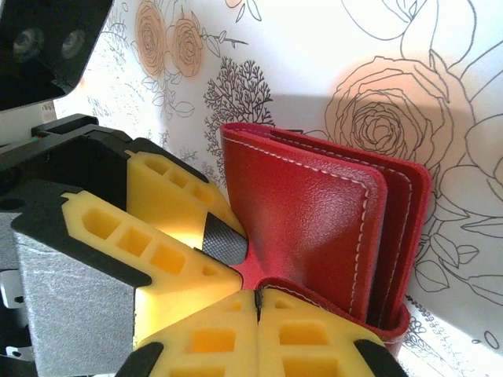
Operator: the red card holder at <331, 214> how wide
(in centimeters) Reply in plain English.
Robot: The red card holder at <331, 214> has a width of 4.6 centimeters.
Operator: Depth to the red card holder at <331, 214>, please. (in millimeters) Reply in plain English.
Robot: In this image, the depth of the red card holder at <331, 214> is roughly 80 millimeters.
